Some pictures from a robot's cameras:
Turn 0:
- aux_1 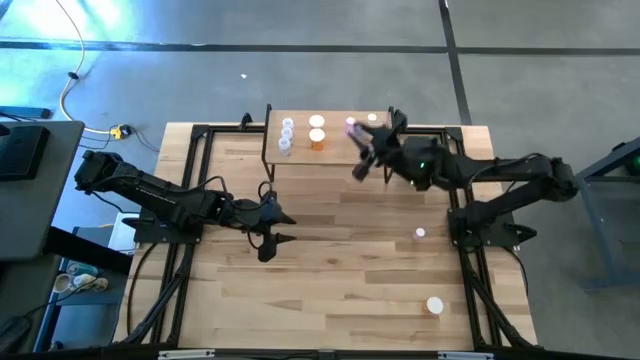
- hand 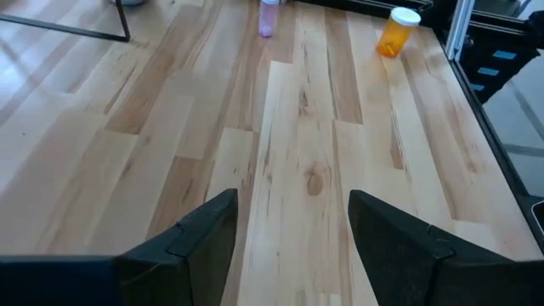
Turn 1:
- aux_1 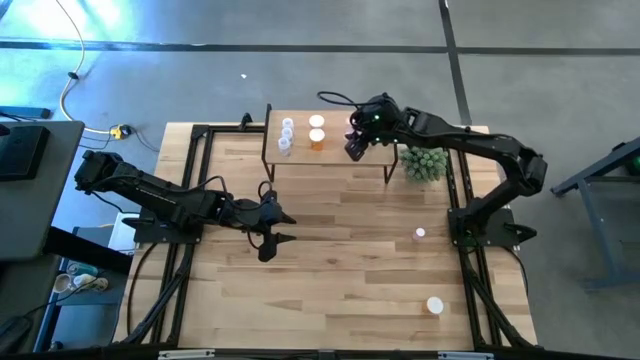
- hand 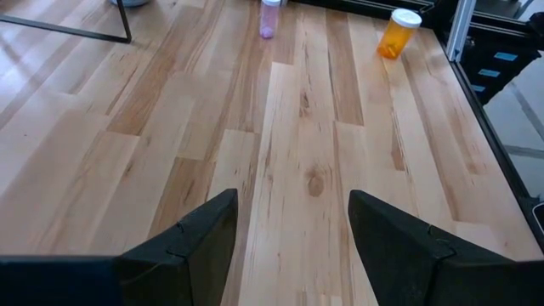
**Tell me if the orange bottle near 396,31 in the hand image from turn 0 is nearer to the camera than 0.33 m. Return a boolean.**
False

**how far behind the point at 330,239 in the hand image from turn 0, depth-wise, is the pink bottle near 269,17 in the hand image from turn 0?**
About 0.158 m.

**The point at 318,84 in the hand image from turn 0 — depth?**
Roughly 0.403 m from the viewpoint.

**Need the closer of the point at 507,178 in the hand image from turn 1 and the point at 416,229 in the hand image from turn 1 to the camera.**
Closer: the point at 416,229 in the hand image from turn 1

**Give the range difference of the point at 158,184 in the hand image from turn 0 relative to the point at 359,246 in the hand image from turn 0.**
Around 0.182 m, I think.

